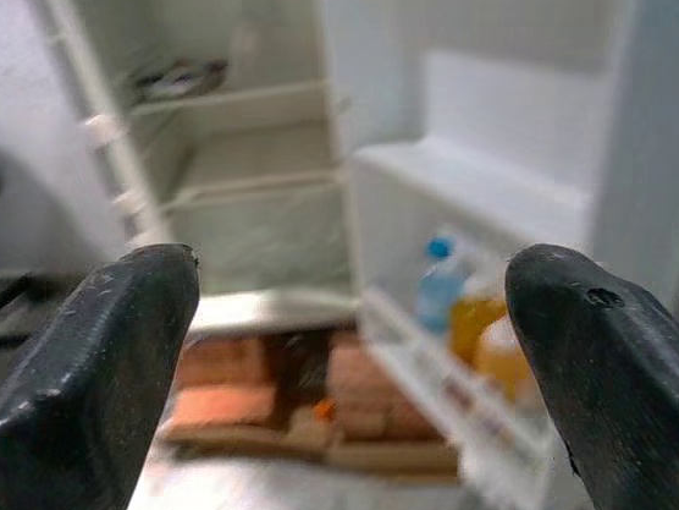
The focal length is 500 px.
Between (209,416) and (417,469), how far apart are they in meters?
0.397

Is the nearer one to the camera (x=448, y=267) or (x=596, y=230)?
(x=596, y=230)

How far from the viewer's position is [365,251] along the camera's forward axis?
67.9 cm

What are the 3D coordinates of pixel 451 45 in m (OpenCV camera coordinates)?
(0.113, -0.212, 0.502)

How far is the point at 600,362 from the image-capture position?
7.3cm

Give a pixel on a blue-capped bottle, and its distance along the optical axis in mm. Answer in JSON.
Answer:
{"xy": [437, 280], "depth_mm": 612}

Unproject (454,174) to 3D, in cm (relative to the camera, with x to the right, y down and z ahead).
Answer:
(11.7, -8.2, 50.8)

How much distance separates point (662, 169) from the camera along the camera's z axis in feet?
1.034

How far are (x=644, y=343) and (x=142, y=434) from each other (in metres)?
0.073

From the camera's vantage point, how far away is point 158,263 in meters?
0.082

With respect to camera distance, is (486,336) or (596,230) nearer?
(596,230)

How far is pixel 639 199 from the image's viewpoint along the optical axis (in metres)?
0.327

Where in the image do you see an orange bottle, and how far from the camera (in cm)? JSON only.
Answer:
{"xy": [473, 321], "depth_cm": 56.8}

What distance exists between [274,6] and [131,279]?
917 millimetres

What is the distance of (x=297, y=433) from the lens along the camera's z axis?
964 millimetres

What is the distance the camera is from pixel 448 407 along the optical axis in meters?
0.631

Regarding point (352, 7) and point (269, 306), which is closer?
point (352, 7)

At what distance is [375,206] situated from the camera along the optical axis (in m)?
0.636

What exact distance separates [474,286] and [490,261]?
3.4 centimetres
